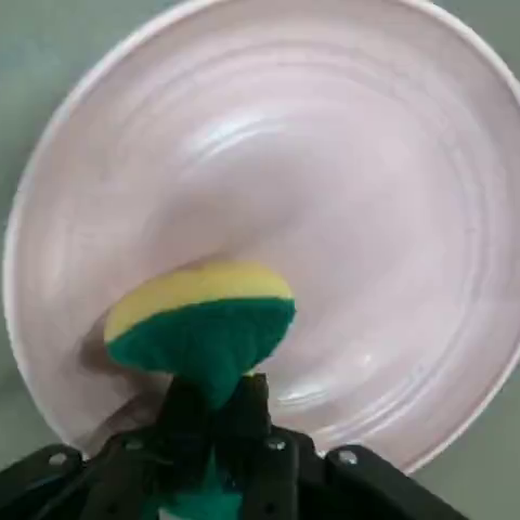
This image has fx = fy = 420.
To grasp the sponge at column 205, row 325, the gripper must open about 53 mm.
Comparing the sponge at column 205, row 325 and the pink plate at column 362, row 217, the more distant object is the pink plate.
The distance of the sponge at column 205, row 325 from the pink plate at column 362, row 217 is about 75 mm.
